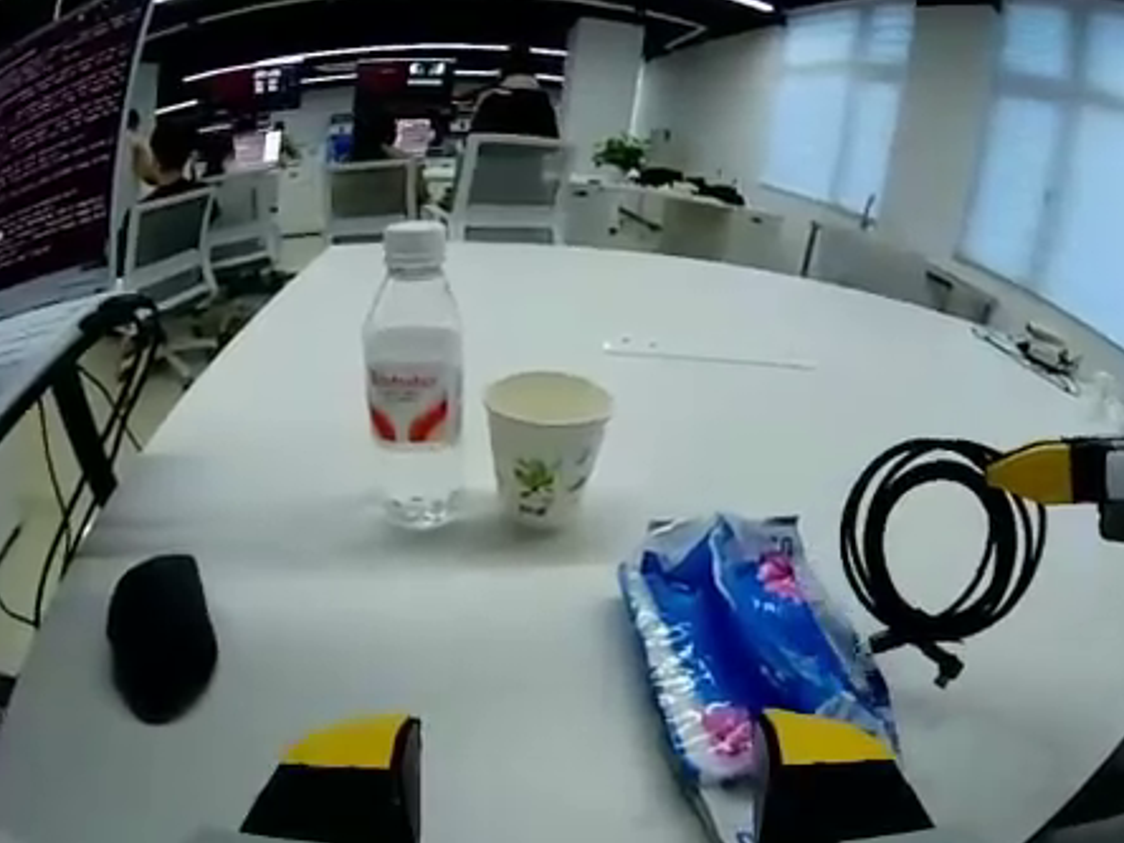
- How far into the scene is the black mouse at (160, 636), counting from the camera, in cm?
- Close to 20 cm.
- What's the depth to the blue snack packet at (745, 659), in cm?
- 23 cm or so.
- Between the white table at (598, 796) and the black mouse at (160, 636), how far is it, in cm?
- 22 cm or so.
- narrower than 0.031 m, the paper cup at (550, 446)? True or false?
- False.
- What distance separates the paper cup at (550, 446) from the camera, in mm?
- About 289 mm from the camera.
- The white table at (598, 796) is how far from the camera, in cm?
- Looks like 20 cm.
